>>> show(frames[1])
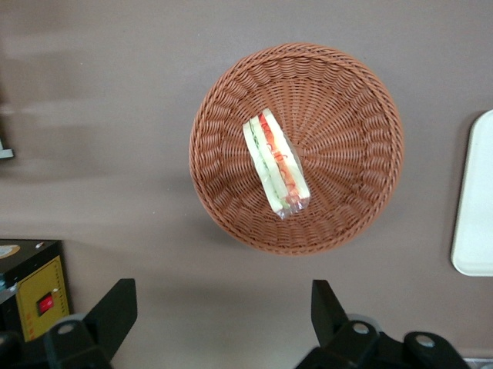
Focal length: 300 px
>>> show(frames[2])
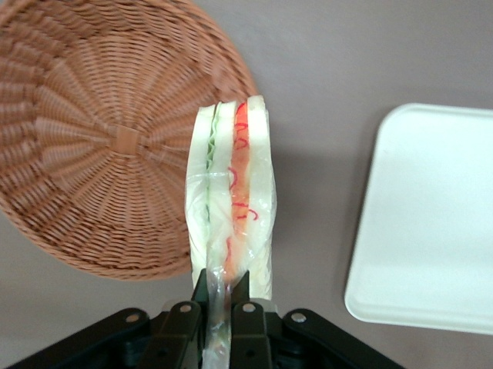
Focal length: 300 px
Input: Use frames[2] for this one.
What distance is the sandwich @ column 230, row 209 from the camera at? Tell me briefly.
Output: I'd estimate 159 millimeters.
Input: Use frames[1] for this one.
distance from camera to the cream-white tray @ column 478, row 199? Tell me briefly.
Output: Somewhere near 466 millimeters.
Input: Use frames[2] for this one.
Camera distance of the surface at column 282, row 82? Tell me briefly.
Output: I'd say 313 millimeters.
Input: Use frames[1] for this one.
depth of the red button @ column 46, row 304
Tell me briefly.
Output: The red button @ column 46, row 304 sits about 483 millimeters away.
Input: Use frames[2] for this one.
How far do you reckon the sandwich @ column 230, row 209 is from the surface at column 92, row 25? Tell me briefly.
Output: My estimate is 253 millimeters.
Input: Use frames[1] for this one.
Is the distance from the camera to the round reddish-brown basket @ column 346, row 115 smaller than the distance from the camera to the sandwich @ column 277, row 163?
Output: nope
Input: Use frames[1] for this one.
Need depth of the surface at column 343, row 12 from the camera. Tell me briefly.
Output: Around 417 millimeters.
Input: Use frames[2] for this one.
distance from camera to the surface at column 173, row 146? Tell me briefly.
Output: It's roughly 322 millimeters from the lens.
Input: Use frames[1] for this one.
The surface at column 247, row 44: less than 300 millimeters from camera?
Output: nope
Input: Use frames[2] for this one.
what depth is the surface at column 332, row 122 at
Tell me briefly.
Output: Maybe 323 millimeters.
